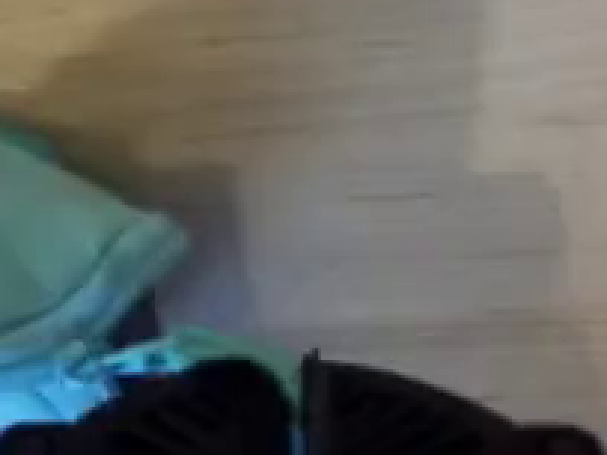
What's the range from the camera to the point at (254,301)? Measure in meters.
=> about 0.263 m
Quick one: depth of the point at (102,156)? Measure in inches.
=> about 9.9 in
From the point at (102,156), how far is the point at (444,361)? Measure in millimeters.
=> about 98 mm
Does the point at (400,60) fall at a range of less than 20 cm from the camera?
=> nope
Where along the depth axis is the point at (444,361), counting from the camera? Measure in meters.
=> about 0.272 m
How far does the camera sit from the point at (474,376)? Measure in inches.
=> about 10.8 in
